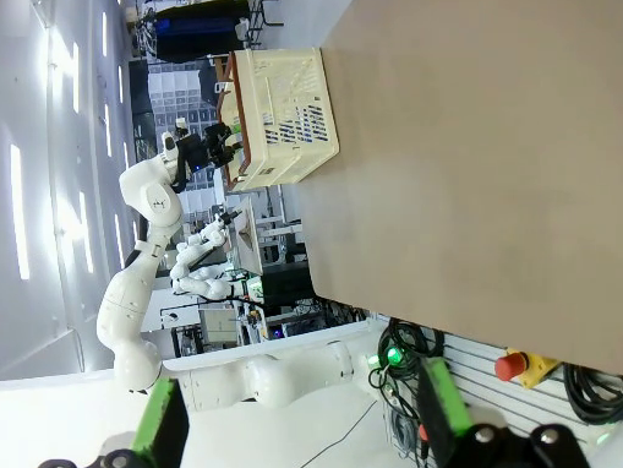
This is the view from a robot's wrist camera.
Operator: Could you check if the spot at (420, 453) is closer to the camera than 2 metres?
Robot: Yes
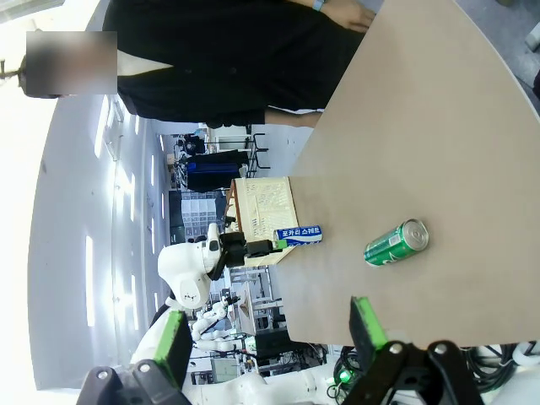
Operator: Could you check if the spot at (370, 175) is closer to the camera than 0.3 metres?
Robot: No
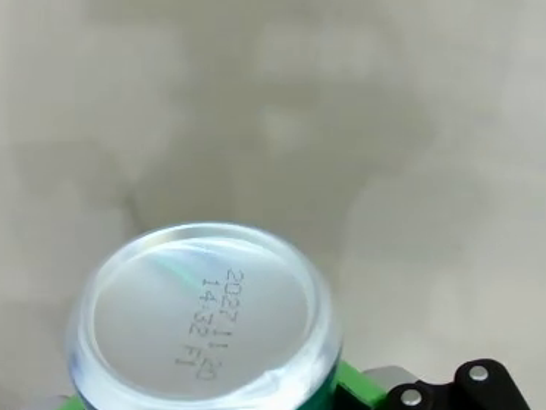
Operator: Could you check if the spot at (115, 175) is closer to the camera than 0.3 metres?
Robot: Yes
